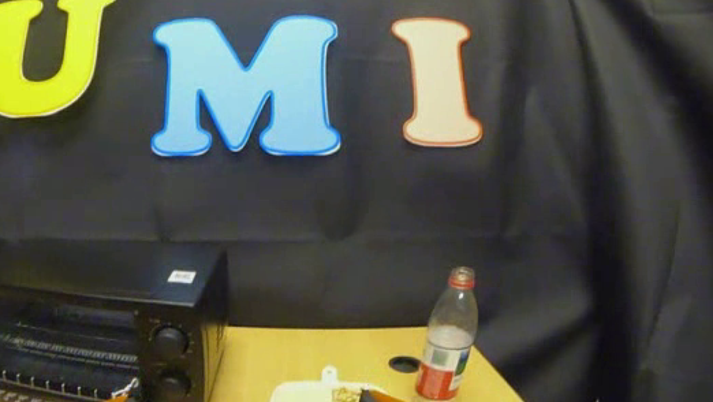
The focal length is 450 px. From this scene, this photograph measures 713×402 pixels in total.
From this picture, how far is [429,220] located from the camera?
2.621 feet

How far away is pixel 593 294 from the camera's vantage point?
31.75 inches

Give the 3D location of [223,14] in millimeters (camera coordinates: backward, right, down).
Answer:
(-714, -222, -390)

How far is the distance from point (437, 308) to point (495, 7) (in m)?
0.71

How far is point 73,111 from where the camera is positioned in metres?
0.66

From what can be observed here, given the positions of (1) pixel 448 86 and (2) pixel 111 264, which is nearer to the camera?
(2) pixel 111 264

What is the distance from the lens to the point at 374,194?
77.7 centimetres

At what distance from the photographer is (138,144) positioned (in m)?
0.69

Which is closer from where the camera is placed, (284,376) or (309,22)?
(284,376)

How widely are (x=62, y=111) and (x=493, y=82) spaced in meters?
0.82

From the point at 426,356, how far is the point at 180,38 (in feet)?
2.28

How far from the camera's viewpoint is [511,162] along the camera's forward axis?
0.83 metres

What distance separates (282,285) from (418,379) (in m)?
0.33

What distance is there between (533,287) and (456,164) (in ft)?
1.07

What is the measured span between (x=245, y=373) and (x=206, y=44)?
2.038 feet

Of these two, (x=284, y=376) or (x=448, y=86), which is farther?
(x=448, y=86)

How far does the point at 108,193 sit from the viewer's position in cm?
68.0

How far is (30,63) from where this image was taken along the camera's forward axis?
2.088 ft

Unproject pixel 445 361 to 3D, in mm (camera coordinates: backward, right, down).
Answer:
(-485, 115, 209)

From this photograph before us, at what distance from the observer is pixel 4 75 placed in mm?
612

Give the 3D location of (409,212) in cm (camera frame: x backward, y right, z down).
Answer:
(-79.0, 9.5, 2.3)
